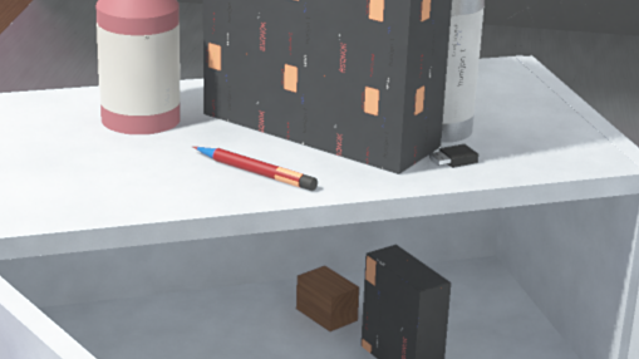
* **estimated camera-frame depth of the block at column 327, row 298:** 112 centimetres
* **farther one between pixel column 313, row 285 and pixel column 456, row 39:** Pixel column 313, row 285
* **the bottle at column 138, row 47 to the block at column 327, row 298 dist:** 27 centimetres
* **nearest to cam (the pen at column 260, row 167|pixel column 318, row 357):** The pen at column 260, row 167
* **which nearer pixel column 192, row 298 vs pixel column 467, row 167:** Pixel column 467, row 167
